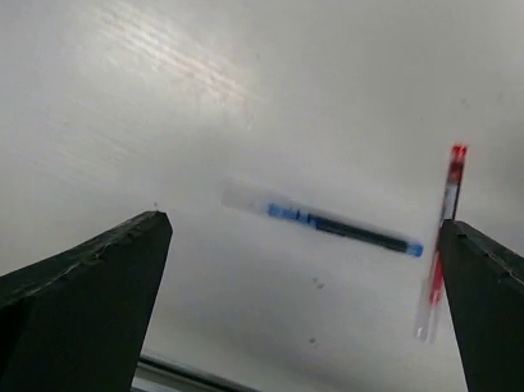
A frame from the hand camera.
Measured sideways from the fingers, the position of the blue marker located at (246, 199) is 4.3 centimetres to the left.
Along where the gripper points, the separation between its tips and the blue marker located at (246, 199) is 10.9 centimetres.
